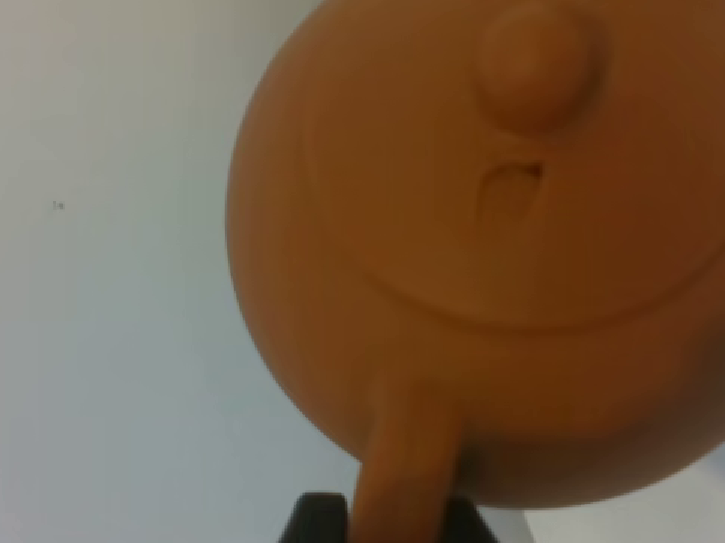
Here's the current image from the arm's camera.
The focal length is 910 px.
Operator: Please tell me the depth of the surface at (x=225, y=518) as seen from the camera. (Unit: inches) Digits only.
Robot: 14
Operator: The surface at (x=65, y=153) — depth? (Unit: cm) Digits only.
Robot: 34
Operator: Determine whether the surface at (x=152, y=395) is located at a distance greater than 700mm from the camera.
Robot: nope
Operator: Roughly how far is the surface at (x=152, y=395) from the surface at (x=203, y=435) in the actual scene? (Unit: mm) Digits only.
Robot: 24
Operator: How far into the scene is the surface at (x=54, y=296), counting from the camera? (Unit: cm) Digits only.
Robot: 34
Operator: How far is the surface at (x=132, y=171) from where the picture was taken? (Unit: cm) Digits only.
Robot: 35
